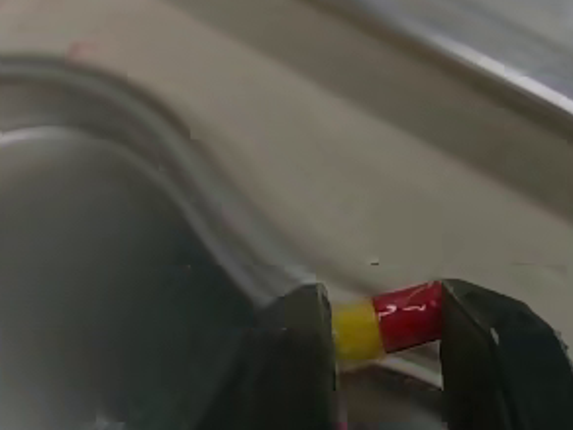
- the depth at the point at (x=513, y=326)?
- 3.2 inches
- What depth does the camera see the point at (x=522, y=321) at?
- 3.2 inches
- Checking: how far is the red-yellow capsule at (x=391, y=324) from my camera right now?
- 3.9 inches
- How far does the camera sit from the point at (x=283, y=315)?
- 3.4 inches
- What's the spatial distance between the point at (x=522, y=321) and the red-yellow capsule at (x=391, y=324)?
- 0.8 inches
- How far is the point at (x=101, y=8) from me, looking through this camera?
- 7.1 inches
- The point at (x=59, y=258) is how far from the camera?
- 6.2 inches
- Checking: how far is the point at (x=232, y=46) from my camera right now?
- 6.8 inches
